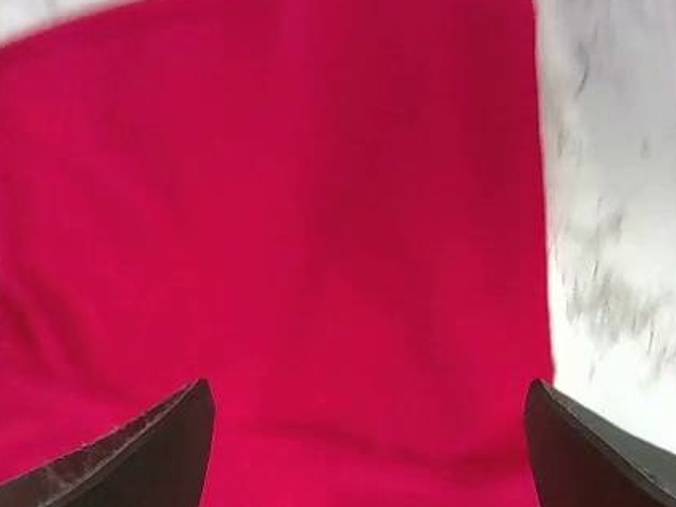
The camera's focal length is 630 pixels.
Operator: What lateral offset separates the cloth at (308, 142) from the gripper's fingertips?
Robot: 1.9 cm to the left
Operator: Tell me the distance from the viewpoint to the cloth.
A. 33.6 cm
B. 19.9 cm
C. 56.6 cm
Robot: B.
